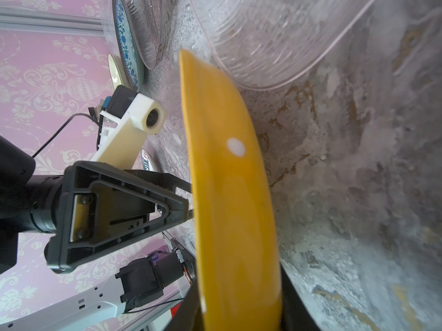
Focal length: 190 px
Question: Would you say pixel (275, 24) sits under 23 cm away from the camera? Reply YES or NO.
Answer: YES

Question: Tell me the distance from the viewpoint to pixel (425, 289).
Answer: 7.3 cm or so.

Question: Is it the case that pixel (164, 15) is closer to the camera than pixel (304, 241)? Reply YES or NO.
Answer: NO

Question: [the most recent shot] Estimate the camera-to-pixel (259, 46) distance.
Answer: Somewhere near 11.6 cm.

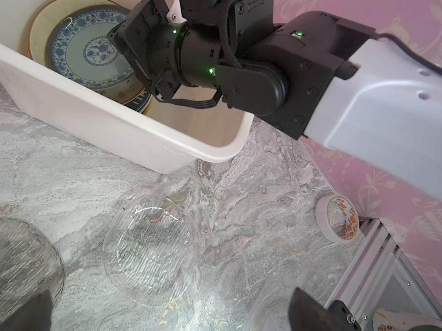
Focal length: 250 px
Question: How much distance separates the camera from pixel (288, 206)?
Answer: About 53.4 cm.

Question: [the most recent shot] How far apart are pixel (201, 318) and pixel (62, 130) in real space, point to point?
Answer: Straight line: 35.6 cm.

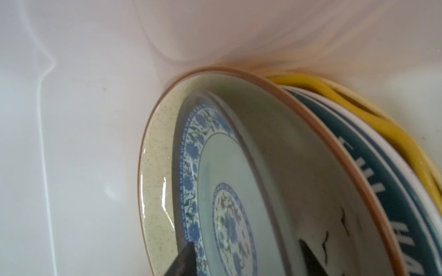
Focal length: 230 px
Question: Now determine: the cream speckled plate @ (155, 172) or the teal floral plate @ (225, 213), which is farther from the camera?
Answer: Looks like the cream speckled plate.

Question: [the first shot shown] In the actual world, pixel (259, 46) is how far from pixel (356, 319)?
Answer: Looks like 17.1 cm.

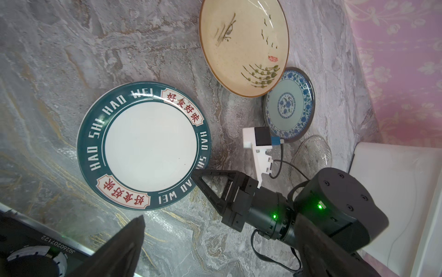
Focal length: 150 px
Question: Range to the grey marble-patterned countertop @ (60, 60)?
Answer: About 19.1 cm.

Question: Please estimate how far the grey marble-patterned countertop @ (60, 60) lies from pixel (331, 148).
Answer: It's about 59.3 cm.

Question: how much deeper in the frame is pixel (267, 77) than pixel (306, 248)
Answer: The gap is 22.1 cm.

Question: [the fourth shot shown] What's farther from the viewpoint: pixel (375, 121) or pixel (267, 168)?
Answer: The farther one is pixel (375, 121).

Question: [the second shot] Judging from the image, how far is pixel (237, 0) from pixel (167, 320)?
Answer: Approximately 38.8 cm.

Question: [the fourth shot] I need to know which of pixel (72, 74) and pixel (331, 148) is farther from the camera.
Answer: It would be pixel (331, 148).

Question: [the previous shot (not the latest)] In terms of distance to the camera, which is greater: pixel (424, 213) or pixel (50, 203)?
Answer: Pixel (50, 203) sits farther back.

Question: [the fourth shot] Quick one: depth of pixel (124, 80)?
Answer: Depth: 22.1 cm.

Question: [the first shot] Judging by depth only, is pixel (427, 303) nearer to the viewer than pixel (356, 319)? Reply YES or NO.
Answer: YES

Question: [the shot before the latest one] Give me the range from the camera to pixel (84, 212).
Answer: 17.9 cm or so.

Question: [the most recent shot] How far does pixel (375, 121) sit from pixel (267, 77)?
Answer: I'd say 50.4 cm.

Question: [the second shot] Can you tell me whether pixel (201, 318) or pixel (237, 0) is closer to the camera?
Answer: Pixel (237, 0) sits closer.

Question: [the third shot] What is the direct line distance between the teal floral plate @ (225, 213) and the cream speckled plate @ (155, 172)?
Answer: roughly 6.9 cm

